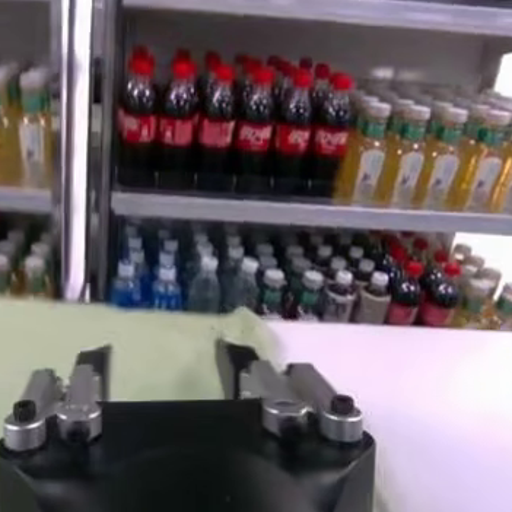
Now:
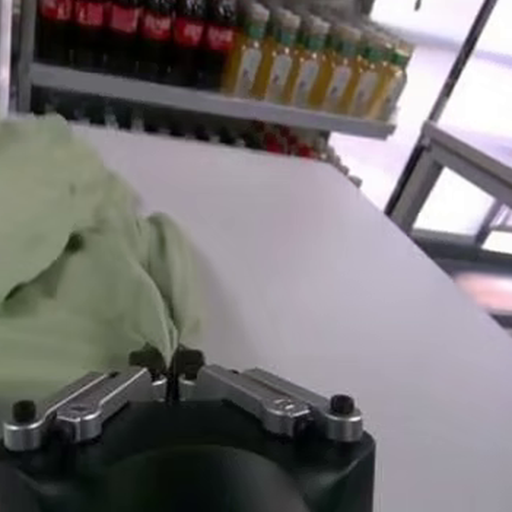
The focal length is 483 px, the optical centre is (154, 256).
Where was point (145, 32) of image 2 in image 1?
[241, 145]
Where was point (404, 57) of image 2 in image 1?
out of view
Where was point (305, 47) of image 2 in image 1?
[438, 140]
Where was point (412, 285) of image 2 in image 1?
out of view
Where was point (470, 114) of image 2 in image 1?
out of view
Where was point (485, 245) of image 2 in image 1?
out of view
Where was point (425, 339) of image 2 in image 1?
out of view
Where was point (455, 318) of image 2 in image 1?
out of view
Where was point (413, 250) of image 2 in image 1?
out of view
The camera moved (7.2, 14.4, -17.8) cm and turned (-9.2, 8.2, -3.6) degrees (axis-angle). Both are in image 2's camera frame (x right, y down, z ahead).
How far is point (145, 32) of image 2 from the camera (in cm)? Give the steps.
In image 1: (241, 145)
Lens distortion: small
With the camera's turn undone = (241, 145) rotated by (9.2, -8.2, 3.6) degrees = (183, 66)
Disparity in x = 183 − 145 = 38 px
Pixels from centre = 183 − 154 = 29 px
Depth = (focal length × move right − pixels from centre × move ahead) / disparity = (483 × 7.2 − 29 × (-17.8)) / 38 = (3477.6 − (-516.2)) / 38 = 3993.8 / 38 = 105.1 cm
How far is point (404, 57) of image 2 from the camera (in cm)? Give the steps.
In image 1: out of view, so can't triangulate
Depth ≈ 112.9 cm
